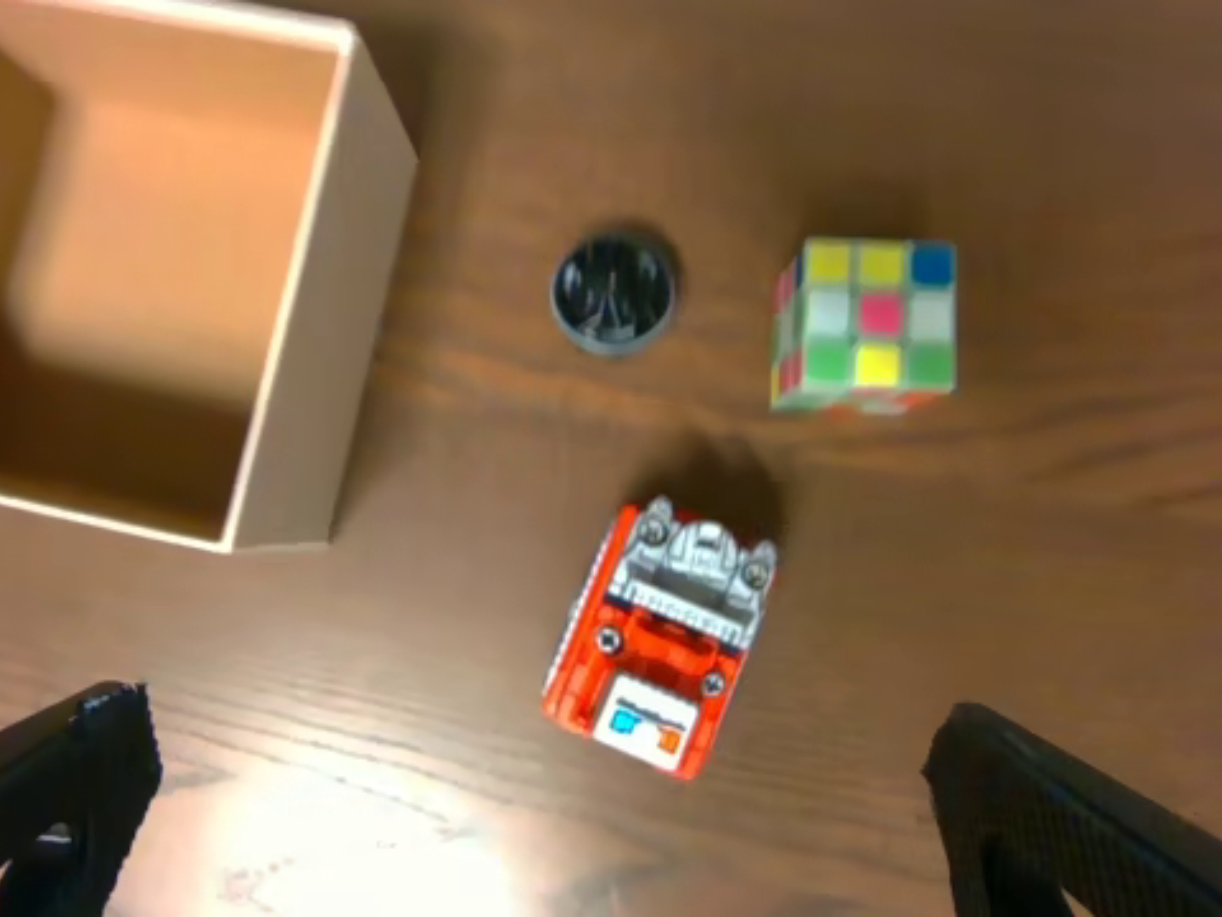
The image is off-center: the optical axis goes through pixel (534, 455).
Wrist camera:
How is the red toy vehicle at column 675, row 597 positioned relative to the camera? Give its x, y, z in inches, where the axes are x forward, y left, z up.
(11.6, -2.0, -2.0)
